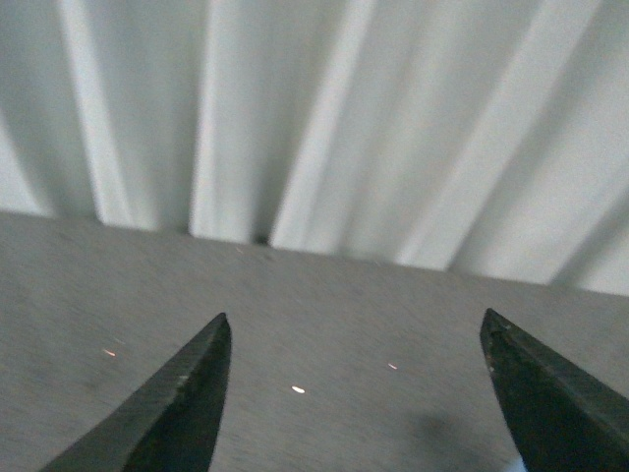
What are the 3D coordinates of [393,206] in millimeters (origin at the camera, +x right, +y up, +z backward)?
(112, 49, -556)

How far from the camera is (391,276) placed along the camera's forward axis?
2.023ft

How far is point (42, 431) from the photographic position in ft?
1.14

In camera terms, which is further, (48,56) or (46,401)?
(48,56)

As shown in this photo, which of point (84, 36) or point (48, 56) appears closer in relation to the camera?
point (84, 36)

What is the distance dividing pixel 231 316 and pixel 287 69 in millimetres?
299

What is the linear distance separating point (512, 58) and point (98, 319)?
545mm

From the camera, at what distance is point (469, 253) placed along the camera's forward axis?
627 millimetres

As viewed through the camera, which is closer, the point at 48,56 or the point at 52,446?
the point at 52,446

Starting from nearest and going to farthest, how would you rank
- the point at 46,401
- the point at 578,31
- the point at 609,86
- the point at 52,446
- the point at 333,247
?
1. the point at 52,446
2. the point at 46,401
3. the point at 578,31
4. the point at 609,86
5. the point at 333,247

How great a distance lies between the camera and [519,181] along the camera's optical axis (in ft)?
1.75

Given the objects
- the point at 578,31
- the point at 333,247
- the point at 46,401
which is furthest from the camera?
the point at 333,247

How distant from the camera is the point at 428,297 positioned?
59.5cm

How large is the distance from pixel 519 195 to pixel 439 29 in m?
0.26

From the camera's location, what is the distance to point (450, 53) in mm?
419

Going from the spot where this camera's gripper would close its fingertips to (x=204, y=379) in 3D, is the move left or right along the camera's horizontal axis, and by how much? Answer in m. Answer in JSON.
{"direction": "left", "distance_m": 0.032}

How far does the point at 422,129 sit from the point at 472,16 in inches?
5.00

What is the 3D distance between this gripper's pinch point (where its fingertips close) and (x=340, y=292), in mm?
470

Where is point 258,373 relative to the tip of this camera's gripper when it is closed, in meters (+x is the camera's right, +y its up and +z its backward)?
(-0.071, -0.126, -0.338)

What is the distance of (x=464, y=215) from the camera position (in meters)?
0.55

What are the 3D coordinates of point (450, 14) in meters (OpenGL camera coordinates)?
(0.139, 0.232, -0.397)

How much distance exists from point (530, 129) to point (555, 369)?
1.581 ft

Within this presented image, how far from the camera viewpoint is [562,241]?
588mm

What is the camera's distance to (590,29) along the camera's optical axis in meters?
0.41

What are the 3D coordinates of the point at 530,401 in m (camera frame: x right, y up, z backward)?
(0.045, -0.033, -0.080)

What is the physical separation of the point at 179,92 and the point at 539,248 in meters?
0.56

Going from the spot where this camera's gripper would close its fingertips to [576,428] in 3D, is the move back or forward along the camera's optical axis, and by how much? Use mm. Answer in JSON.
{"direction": "back", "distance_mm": 33}
